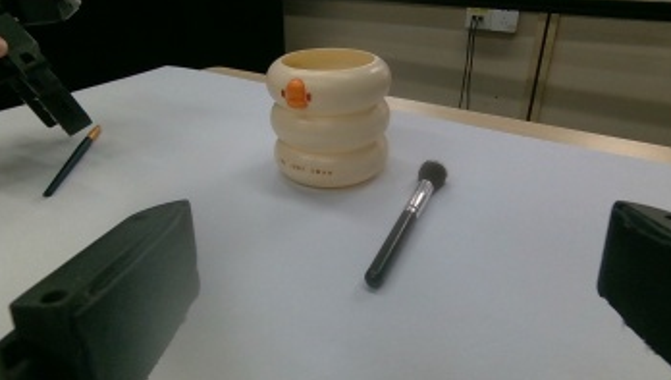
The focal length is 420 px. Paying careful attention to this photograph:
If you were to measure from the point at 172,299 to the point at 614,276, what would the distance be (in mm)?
87

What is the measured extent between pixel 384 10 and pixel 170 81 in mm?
1146

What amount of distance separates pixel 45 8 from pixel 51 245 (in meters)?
0.224

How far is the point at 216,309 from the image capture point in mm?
246

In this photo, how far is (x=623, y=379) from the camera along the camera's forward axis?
193mm

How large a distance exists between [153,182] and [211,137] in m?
0.100

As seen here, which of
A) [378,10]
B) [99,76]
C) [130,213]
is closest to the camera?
[130,213]

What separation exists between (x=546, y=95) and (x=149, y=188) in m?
1.450

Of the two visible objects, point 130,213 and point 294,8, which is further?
point 294,8

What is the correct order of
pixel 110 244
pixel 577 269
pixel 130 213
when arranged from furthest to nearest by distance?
pixel 130 213
pixel 577 269
pixel 110 244

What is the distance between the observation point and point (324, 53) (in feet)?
1.242

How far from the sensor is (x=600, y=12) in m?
0.959

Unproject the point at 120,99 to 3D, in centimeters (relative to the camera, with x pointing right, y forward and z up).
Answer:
(-28.9, 57.9, 12.3)

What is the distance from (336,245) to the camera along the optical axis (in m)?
0.292

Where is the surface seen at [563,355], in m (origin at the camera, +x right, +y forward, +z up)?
(0.116, 0.206, -0.084)

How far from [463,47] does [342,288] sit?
56.73 inches

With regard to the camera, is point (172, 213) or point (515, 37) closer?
point (172, 213)

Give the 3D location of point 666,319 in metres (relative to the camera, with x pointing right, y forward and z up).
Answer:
(0.059, 0.071, -0.023)

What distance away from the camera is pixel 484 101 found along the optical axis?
1546 millimetres

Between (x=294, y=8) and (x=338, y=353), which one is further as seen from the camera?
(x=294, y=8)

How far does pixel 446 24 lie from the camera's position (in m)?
1.485

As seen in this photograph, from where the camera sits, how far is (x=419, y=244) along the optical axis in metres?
0.289

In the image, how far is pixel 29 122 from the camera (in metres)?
0.513
